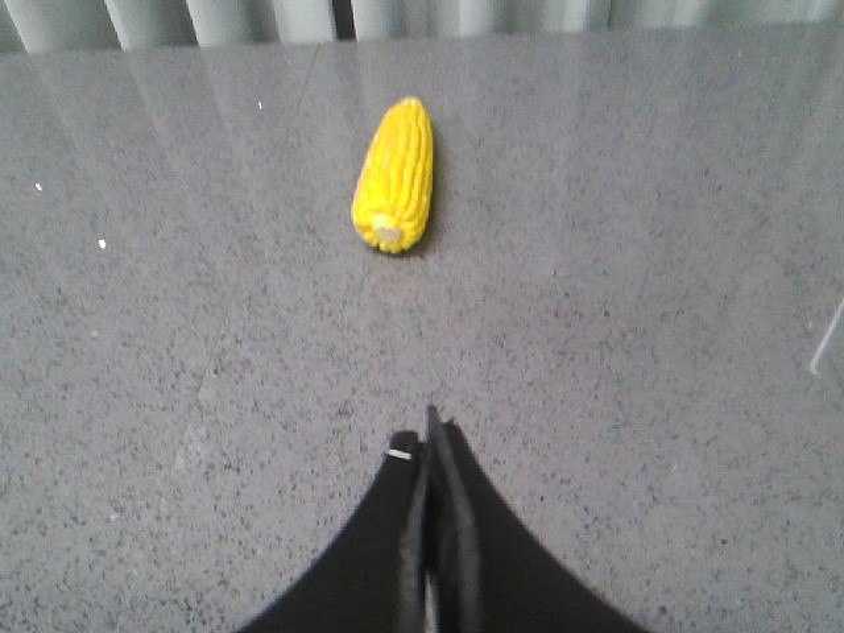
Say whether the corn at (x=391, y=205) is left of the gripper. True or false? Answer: true
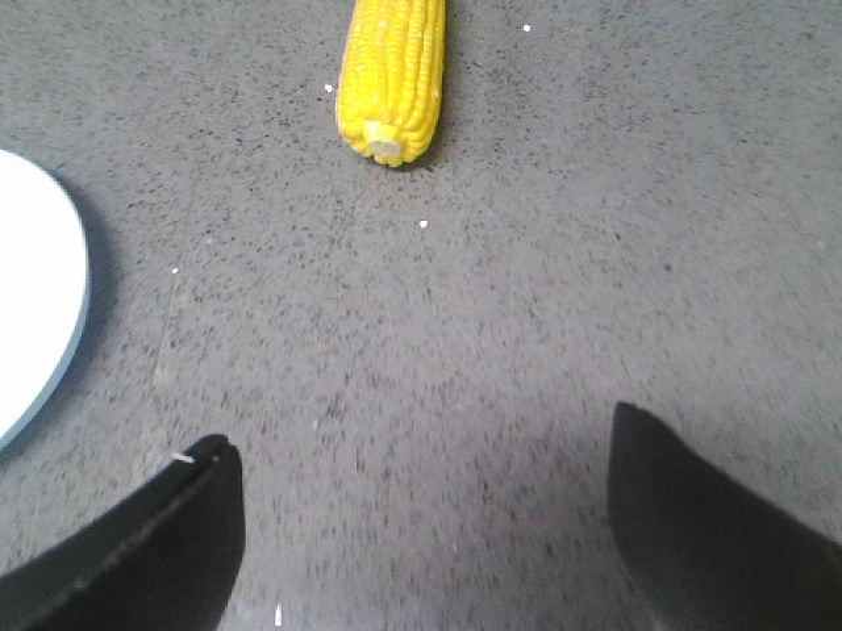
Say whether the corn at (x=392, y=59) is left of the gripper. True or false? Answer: true
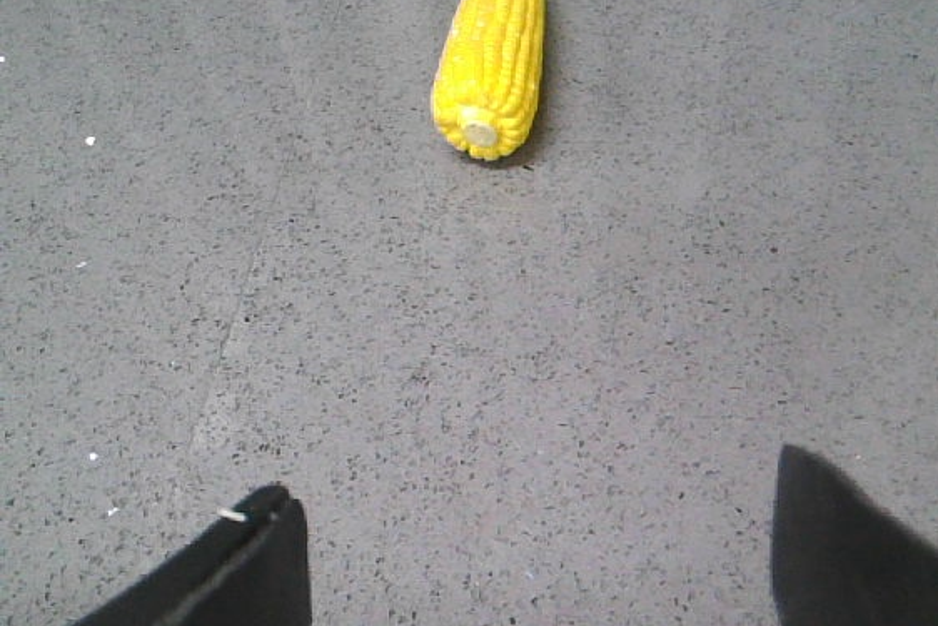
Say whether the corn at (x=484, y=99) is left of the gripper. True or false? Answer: true
